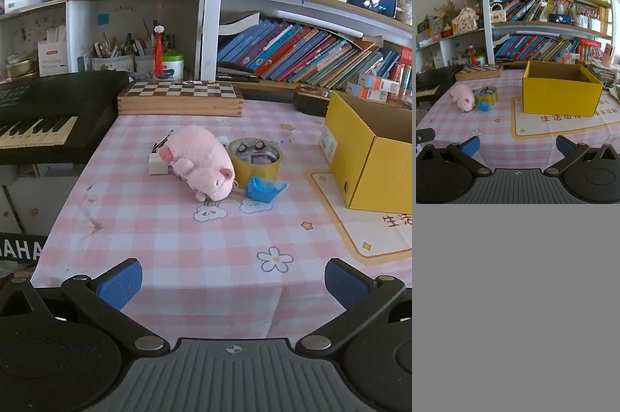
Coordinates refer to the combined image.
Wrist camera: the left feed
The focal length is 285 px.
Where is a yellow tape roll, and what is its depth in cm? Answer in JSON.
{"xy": [255, 161], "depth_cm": 40.6}
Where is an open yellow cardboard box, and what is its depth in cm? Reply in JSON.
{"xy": [401, 161], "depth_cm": 33.5}
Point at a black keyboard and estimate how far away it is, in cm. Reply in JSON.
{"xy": [7, 124], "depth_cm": 50.5}
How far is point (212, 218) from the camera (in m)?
0.349
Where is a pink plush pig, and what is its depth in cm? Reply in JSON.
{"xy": [201, 163], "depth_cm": 34.9}
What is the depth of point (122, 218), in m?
0.332
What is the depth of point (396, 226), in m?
0.365
